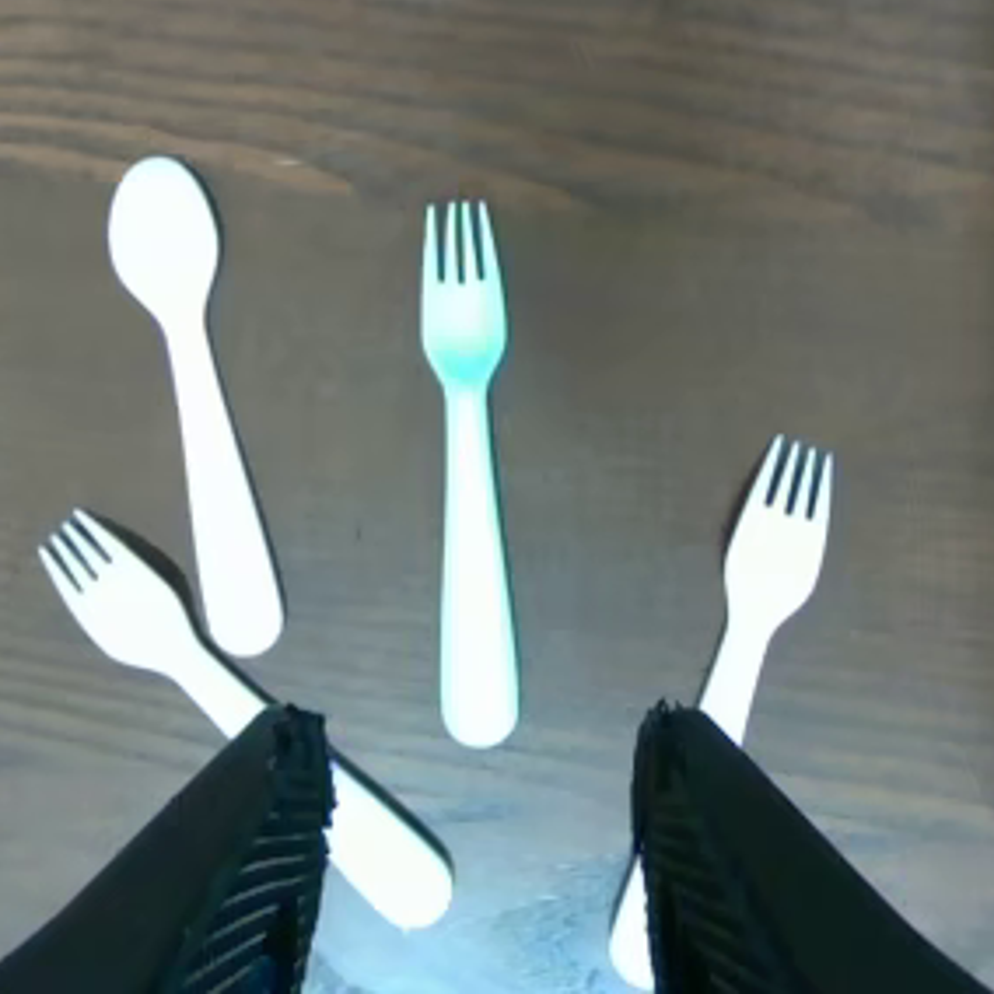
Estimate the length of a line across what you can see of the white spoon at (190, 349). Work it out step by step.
Actual size ~ 16.0 cm
Edge pixels: (143, 159), (265, 648)
Size in pixels = sqrt((265 - 143)**2 + (648 - 159)**2) = 504 px
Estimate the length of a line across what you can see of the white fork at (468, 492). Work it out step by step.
Actual size ~ 16.3 cm
Edge pixels: (459, 204), (477, 746)
Size in pixels = sqrt((477 - 459)**2 + (746 - 204)**2) = 542 px
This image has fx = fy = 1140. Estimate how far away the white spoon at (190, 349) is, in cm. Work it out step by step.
Distance from the camera = focal length * actual size / size in pixels = 1140 * 16.0 / 504 = 36.2 cm
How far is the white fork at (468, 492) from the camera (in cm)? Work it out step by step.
Distance from the camera = focal length * actual size / size in pixels = 1140 * 16.3 / 542 = 34.3 cm
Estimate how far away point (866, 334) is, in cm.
34.7
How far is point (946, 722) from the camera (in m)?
0.325
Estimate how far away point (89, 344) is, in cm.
36.0
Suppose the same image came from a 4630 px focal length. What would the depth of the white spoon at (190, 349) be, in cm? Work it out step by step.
Distance from the camera = focal length * actual size / size in pixels = 4630 * 16.0 / 504 = 147.0 cm
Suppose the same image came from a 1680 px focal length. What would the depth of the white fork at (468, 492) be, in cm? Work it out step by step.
Distance from the camera = focal length * actual size / size in pixels = 1680 * 16.3 / 542 = 50.5 cm
